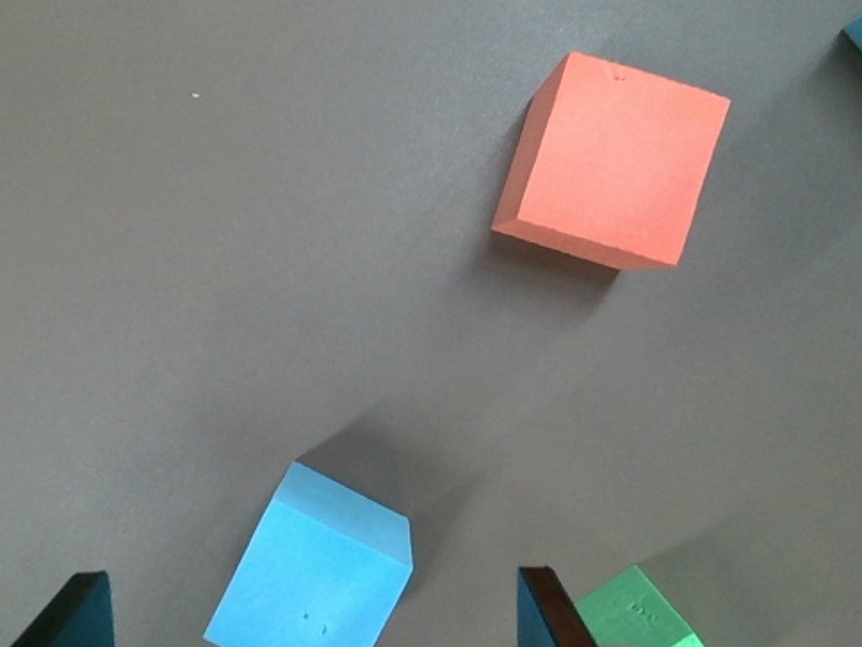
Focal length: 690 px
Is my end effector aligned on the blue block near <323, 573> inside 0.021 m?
no
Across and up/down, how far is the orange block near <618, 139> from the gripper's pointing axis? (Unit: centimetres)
10.2 cm to the right, 11.7 cm up
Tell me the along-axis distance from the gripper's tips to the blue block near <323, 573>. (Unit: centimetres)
roughly 8.8 cm
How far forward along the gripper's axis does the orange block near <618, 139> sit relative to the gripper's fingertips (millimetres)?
roughly 90 mm
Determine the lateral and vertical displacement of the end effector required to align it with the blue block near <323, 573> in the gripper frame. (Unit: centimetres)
0.2 cm to the left, 4.1 cm down
